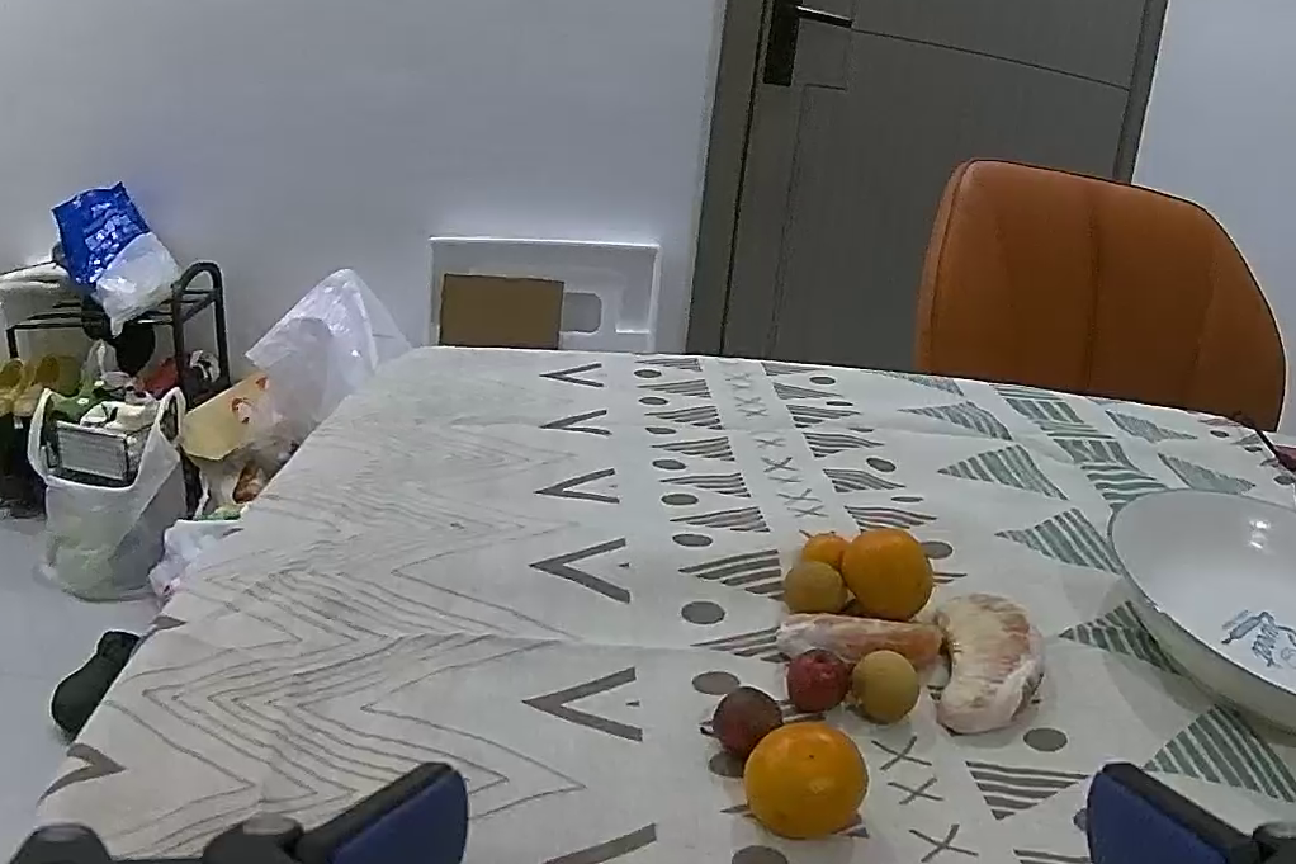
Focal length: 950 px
### If the curved peeled pomelo wedge gets towed away from the middle of the image, which side goes last, left or right?
Left.

### The curved peeled pomelo wedge should sit in the middle of the final image. Adding canvas is not allowed, only trimming: which side, right or left?
Left.

### Could the gripper sweep through the whole right half of the photo and hit the peeled orange-pink segment?
Yes.

### In OpenGL-style texture coordinates with v = 0 at the bottom of the image, which has the smaller v, the small brownish fruit seen at (814, 585) or the dark red fruit seen at (748, 722)?
The dark red fruit.

### If the photo were mistakenly rotated 180 degrees and then flipped left-to-right, which side of centre would the peeled orange-pink segment be on, left or right?
Right.

